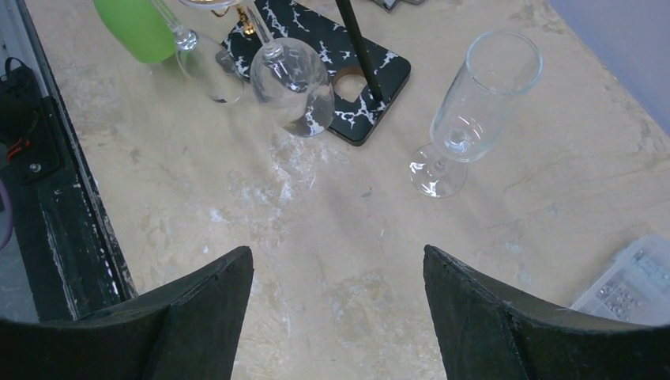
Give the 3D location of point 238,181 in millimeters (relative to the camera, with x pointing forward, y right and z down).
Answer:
(477, -143, -18)

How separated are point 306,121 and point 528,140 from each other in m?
0.31

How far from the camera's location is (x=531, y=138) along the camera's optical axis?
45.0 centimetres

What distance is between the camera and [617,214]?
0.42m

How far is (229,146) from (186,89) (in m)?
0.12

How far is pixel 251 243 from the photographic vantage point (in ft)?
1.50

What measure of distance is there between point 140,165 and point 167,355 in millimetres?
502

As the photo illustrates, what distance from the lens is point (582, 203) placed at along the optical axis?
1.395 ft

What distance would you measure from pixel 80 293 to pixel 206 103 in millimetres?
318

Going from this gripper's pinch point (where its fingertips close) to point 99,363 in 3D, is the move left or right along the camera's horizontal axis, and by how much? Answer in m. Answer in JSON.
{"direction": "left", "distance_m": 0.037}

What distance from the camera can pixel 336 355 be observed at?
41.6 centimetres

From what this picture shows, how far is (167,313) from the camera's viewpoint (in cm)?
7.5

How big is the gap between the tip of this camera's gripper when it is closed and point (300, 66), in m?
0.19

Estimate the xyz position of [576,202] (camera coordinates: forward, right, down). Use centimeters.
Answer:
(42.6, 29.5, 0.9)

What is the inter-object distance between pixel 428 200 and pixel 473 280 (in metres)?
0.35

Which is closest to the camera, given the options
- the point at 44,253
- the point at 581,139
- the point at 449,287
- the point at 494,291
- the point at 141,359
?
the point at 141,359

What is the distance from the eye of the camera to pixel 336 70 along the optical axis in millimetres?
478

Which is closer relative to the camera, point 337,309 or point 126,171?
point 337,309

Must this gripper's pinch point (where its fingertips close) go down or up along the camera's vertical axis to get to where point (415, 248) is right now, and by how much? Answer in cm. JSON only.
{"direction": "down", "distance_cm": 4.2}

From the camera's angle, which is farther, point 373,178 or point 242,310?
point 373,178

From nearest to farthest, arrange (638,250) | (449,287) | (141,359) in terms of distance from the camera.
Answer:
(141,359) < (449,287) < (638,250)

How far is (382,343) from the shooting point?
0.41 metres

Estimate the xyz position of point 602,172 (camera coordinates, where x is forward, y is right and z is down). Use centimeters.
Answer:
(43.1, 33.2, -2.9)

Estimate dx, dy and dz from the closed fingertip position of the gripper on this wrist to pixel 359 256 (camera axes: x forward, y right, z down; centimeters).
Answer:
(29.0, 2.5, 5.3)

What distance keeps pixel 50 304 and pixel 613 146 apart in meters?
0.78

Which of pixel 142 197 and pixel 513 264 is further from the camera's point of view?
pixel 142 197

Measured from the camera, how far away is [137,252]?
1.543 feet
